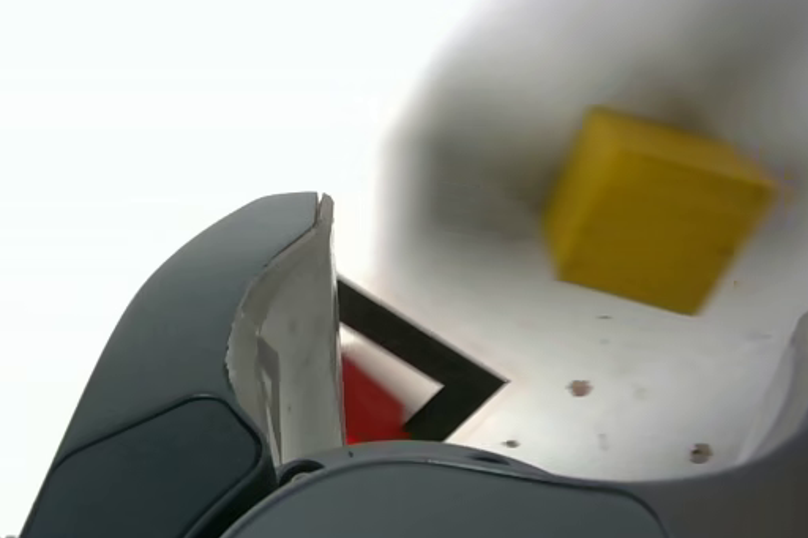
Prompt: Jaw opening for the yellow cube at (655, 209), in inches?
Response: 2.1

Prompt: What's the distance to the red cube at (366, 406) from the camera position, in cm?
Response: 23.5

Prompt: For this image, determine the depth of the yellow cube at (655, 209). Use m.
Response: 0.156

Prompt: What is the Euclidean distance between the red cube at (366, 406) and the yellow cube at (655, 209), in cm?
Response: 12.5

